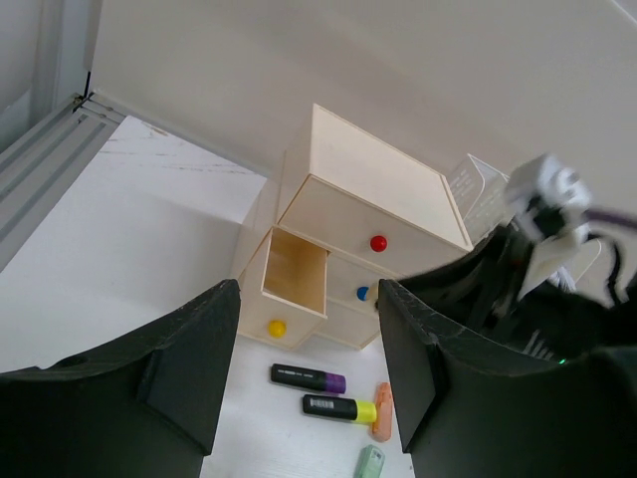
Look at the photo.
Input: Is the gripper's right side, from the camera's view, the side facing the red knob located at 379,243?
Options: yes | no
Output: yes
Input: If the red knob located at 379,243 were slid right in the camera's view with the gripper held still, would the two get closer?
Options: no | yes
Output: no
